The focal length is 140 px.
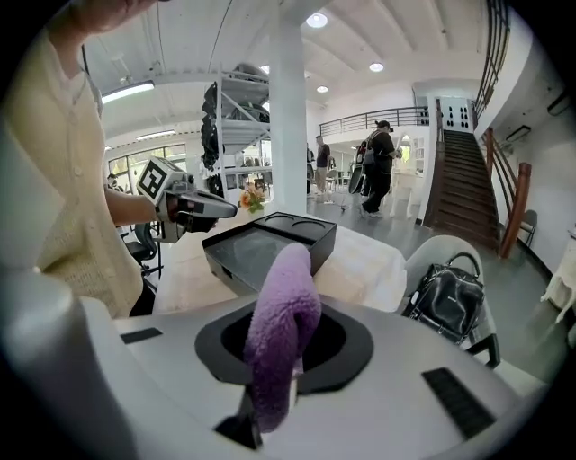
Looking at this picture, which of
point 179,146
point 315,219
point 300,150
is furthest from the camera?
point 179,146

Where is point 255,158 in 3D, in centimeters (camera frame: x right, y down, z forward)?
(-142.4, -291.4, 539.1)

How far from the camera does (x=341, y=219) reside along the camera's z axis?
2068mm

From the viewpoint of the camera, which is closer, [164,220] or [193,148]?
[164,220]

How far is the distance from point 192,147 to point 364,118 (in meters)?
6.905

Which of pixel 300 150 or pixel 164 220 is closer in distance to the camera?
pixel 164 220

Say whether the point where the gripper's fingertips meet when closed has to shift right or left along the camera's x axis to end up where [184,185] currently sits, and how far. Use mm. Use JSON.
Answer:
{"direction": "left", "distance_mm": 195}

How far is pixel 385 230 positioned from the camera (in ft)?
5.380

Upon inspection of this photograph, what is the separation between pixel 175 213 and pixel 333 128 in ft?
23.881

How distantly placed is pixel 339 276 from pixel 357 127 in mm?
6809

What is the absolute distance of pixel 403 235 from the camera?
4.793 feet

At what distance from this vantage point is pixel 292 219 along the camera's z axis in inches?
15.03

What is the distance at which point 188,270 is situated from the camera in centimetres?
28.6

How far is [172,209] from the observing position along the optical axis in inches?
8.00

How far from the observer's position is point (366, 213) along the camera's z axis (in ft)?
7.377

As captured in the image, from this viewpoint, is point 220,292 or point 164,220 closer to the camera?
point 164,220

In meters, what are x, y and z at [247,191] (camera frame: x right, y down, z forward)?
(-0.155, -0.134, 0.503)

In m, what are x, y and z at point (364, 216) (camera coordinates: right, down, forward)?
(1.272, -0.160, 2.117)

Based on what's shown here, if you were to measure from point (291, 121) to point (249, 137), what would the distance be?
0.795 meters

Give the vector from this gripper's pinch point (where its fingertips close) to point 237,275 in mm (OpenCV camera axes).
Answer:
(-73, 24, 93)

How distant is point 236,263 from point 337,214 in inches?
89.82

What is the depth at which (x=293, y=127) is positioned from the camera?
3.190 ft

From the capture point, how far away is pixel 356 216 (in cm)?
218.5

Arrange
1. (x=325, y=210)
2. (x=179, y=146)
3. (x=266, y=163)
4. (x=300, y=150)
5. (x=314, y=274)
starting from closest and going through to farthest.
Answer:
(x=314, y=274), (x=300, y=150), (x=325, y=210), (x=179, y=146), (x=266, y=163)

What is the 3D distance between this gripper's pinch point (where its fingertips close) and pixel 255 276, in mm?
106

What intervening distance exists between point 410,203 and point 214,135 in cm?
292.5

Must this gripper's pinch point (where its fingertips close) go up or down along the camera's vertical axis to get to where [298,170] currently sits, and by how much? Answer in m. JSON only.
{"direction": "up", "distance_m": 0.540}
